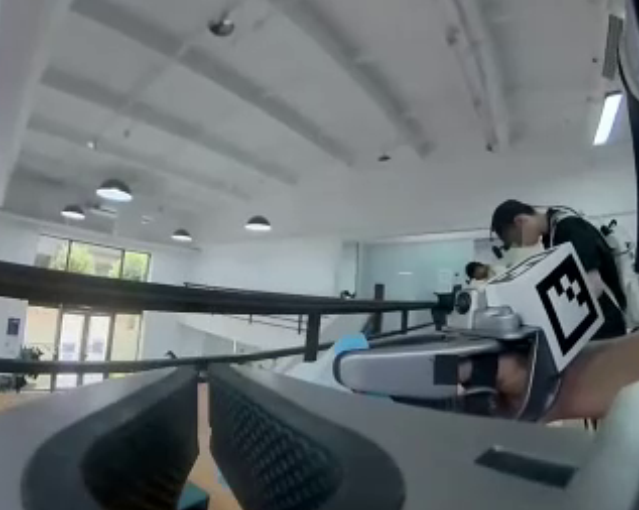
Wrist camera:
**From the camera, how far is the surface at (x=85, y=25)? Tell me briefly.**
2.05 meters or so.

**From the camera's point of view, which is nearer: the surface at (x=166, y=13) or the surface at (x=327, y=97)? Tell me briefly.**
The surface at (x=166, y=13), by the look of it.

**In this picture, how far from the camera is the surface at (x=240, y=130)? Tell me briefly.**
I'd estimate 4.86 meters.

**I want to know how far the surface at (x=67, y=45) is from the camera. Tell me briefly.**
The camera is 2.23 meters from the surface at (x=67, y=45).

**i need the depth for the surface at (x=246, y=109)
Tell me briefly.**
About 4.27 meters from the camera.

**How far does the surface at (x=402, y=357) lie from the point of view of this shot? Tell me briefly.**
The camera is 0.21 meters from the surface at (x=402, y=357).

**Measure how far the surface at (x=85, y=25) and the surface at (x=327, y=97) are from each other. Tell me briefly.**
I get 3.35 meters.

